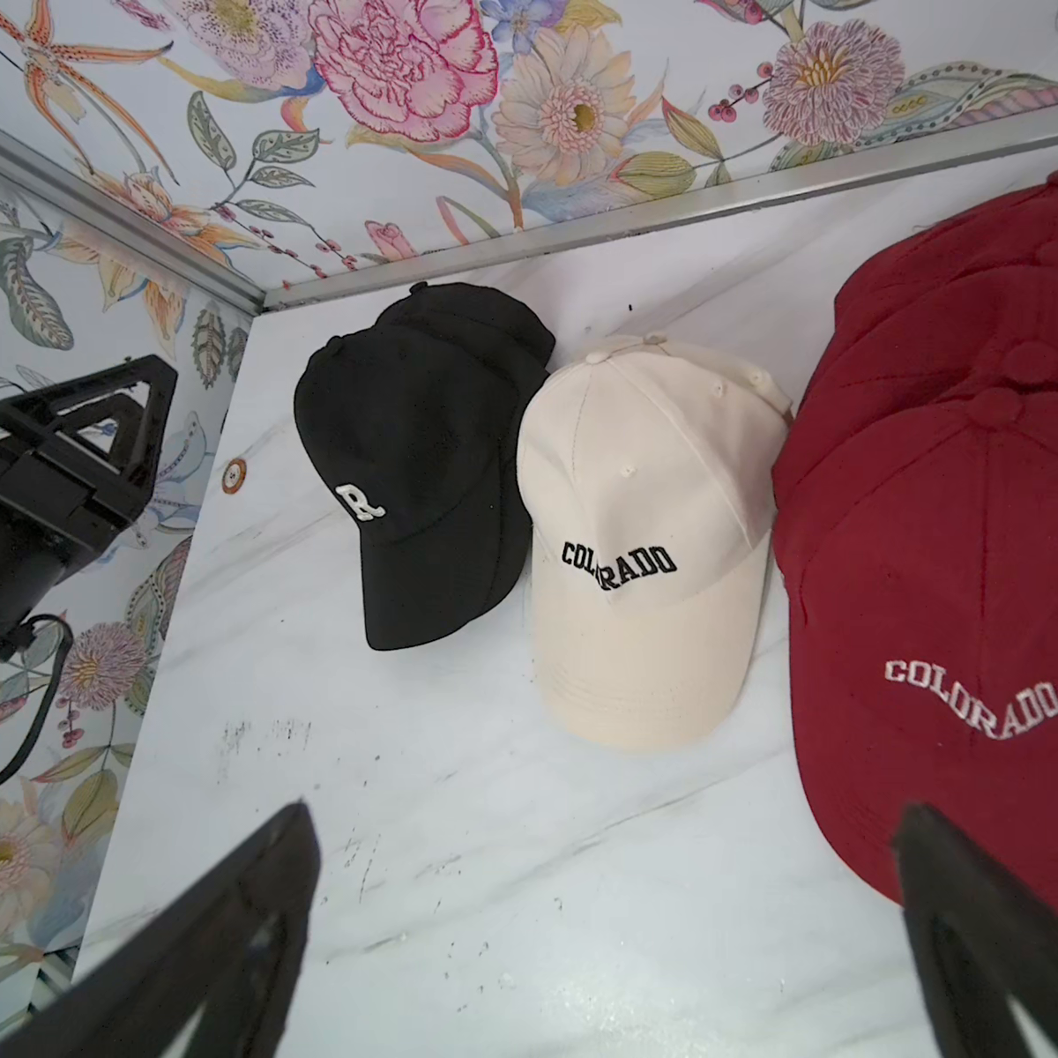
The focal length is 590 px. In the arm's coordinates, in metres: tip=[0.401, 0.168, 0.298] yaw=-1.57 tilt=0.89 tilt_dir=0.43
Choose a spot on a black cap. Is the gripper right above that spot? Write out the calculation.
Black cap: pixel (414, 394)
Spot straight below the gripper: (828, 762)
Gap right in the picture ~ -0.254 m
Gap up in the picture ~ 0.228 m
Picture right, in the arm's axes = (cos(yaw), sin(yaw)) = (cos(-1.57), sin(-1.57)) = (0.001, -1.000)
Picture up, in the arm's axes = (-sin(yaw), cos(yaw)) = (1.000, 0.001)
Move = gap right * picture right + gap up * picture up = -0.254 * (0.001, -1.000) + 0.228 * (1.000, 0.001) = (0.228, 0.254) m
Target = tip + move = (0.401, 0.168) + (0.228, 0.254) = (0.629, 0.422) m
Distance to move = sqrt(0.228**2 + 0.254**2) = 0.341 m
Lined up (within 0.02 m)? 0.341 >= 0.02, so no
